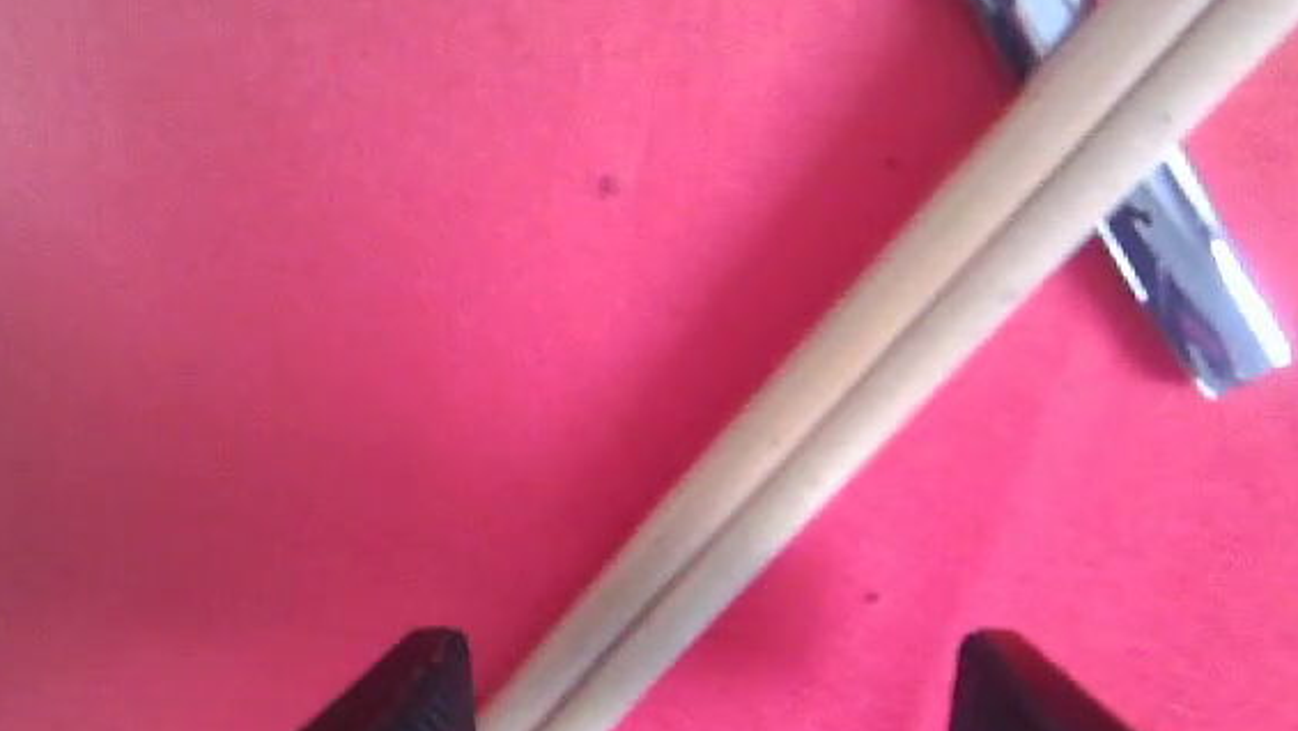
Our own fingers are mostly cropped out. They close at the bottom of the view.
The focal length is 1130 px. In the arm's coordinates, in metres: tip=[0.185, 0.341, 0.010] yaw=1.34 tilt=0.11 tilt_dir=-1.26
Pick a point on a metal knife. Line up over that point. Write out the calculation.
Metal knife: pixel (1136, 210)
Where the gripper would land: (732, 618)
Error right in the image ≈ 0.038 m
Error up in the image ≈ 0.051 m
Image right, in the arm's axes = (cos(yaw), sin(yaw)) = (cos(1.34), sin(1.34)) = (0.229, 0.973)
Image up, in the arm's axes = (-sin(yaw), cos(yaw)) = (-0.973, 0.229)
Move = error right * image right + error up * image up = 0.038 * (0.229, 0.973) + 0.051 * (-0.973, 0.229) = (-0.041, 0.049) m
Target = tip + move = (0.185, 0.341) + (-0.041, 0.049) = (0.144, 0.390) m
Distance to move = sqrt((-0.041)^2 + 0.049^2) = 0.064 m
Lined up before moving (within 0.02 m)? 0.064 >= 0.02, so no
